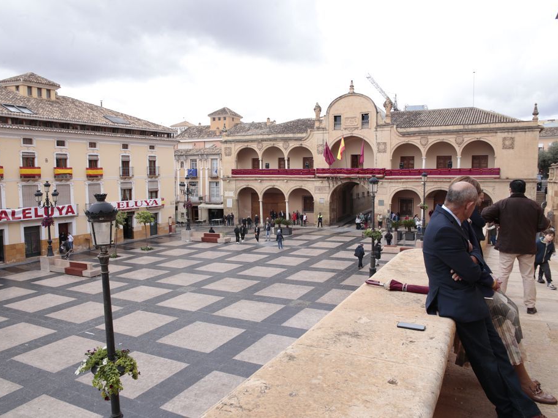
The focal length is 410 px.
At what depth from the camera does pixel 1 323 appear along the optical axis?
1227 cm

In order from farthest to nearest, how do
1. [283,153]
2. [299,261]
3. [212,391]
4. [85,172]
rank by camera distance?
1. [283,153]
2. [85,172]
3. [299,261]
4. [212,391]

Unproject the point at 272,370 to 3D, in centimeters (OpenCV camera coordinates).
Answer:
(-5, 120, 302)

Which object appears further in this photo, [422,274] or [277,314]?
[277,314]

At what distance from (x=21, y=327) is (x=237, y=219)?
26365mm

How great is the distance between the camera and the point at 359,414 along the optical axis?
2462 millimetres

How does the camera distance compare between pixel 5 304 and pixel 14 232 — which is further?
pixel 14 232

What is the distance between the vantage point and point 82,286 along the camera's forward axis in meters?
16.5

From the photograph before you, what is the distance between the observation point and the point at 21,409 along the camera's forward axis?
7.53 meters

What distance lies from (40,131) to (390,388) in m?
26.5

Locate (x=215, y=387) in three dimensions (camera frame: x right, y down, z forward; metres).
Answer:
(-1.27, 3.57, 8.12)

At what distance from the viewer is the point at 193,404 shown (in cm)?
755

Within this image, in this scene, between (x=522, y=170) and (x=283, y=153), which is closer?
(x=522, y=170)

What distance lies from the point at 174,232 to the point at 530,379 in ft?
104

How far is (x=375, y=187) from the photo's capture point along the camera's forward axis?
678 inches

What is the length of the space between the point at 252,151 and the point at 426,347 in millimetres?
36207

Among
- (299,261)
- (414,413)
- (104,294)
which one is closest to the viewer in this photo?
(414,413)

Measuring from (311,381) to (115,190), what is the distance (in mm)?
28492

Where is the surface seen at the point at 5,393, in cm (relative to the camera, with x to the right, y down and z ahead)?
(-557, 375, 814)

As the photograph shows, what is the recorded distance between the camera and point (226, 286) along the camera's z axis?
1576 cm

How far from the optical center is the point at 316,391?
2.71m

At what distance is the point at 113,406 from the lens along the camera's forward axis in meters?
5.26

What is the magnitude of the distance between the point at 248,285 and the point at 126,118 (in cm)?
2140
